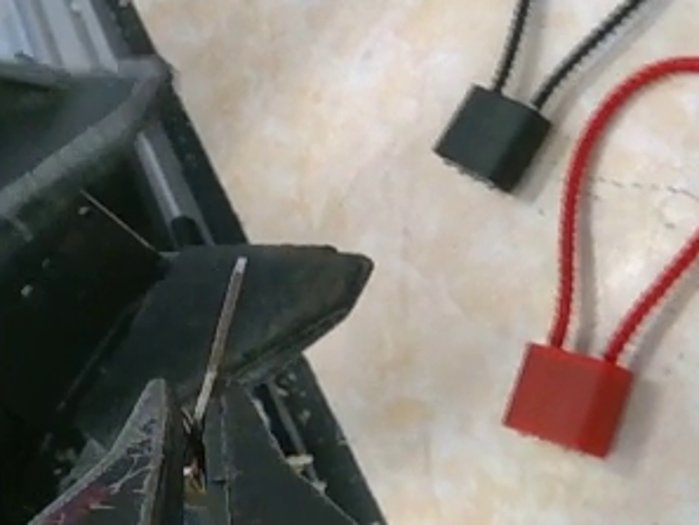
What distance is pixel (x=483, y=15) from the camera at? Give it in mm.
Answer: 396
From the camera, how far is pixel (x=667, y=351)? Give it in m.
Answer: 0.311
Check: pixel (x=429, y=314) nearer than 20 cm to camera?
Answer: No.
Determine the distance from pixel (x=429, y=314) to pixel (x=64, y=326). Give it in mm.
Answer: 195
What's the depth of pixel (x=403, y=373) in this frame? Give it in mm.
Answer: 374
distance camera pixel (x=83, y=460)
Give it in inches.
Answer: 7.3
